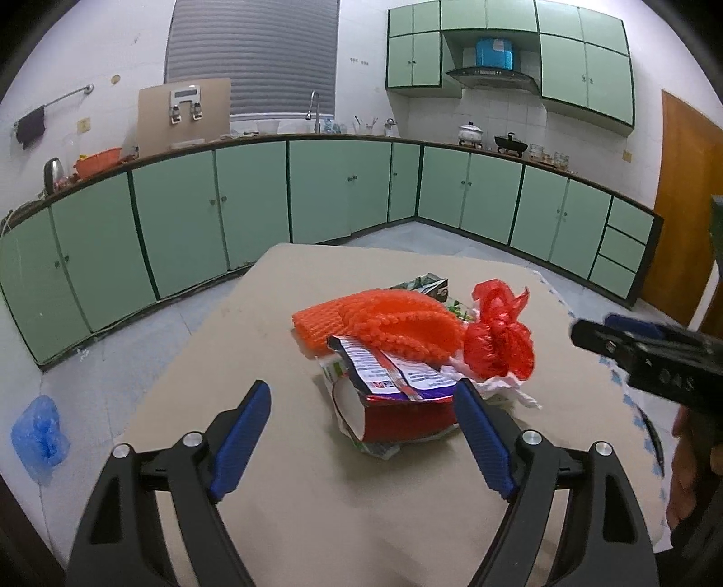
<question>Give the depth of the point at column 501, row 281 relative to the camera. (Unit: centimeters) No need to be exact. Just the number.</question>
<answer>24</answer>
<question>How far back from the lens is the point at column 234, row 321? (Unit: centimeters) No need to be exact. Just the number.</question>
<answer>33</answer>
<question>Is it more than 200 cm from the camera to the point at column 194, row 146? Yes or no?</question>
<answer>no</answer>
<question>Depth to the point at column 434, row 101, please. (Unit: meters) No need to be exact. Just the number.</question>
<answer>2.26</answer>
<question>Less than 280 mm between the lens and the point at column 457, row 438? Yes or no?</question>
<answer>yes</answer>
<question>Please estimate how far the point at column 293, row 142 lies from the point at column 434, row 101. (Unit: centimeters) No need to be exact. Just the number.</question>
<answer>193</answer>
